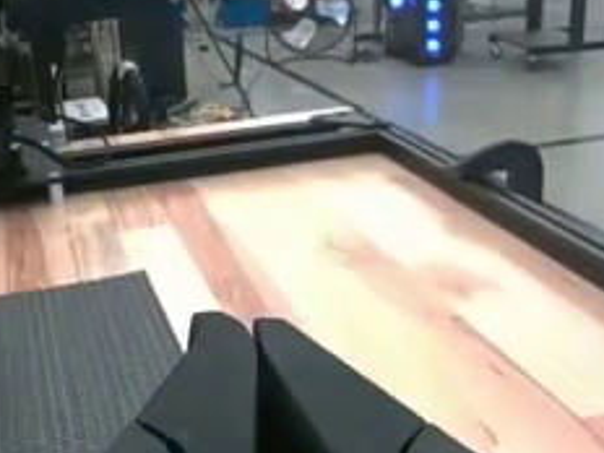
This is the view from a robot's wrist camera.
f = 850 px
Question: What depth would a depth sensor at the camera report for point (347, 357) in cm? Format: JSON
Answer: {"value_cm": 47.7}

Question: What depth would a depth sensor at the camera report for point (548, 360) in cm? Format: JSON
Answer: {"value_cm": 47.4}

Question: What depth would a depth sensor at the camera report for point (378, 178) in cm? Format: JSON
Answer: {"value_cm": 75.8}

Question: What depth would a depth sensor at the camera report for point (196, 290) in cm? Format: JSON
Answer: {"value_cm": 55.5}

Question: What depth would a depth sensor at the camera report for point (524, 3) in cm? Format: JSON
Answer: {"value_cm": 435.4}

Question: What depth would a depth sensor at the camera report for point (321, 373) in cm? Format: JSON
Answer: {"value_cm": 8.9}

